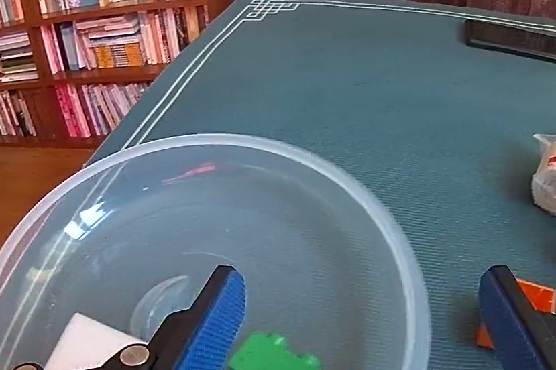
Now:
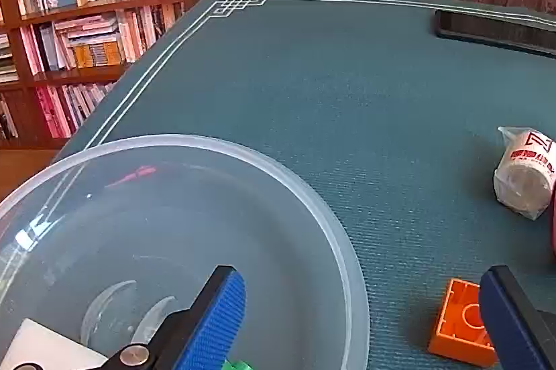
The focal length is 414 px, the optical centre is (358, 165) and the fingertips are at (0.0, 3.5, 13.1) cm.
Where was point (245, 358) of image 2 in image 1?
[307, 348]
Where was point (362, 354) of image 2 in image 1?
[423, 345]
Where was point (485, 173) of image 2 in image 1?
[522, 178]
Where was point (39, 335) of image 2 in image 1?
[92, 326]
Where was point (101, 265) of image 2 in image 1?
[150, 259]
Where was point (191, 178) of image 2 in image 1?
[242, 176]
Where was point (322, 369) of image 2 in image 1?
[381, 360]
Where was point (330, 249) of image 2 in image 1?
[387, 245]
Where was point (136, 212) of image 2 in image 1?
[186, 208]
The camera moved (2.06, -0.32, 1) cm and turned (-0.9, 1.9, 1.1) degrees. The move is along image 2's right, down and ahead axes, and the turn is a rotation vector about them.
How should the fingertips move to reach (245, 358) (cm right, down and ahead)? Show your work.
Match in image 1: (307, 348)
Lens distortion: too large to triangulate
Depth by eye ~ 16.8 cm
Right of the camera ~ -5.1 cm
Down from the camera ~ 8.8 cm
Offset = (right, down, depth) - fingertips = (-5.1, 8.8, 16.8) - (0.0, 3.5, 13.1) = (-5.1, 5.3, 3.7) cm
Between the fingers? no
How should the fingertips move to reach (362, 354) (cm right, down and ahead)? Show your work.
Match in image 1: (423, 345)
Lens distortion: too large to triangulate
Depth by eye ~ 14.3 cm
Right of the camera ~ 0.2 cm
Down from the camera ~ 7.1 cm
Offset = (right, down, depth) - fingertips = (0.2, 7.1, 14.3) - (0.0, 3.5, 13.1) = (0.2, 3.6, 1.2) cm
Between the fingers? no
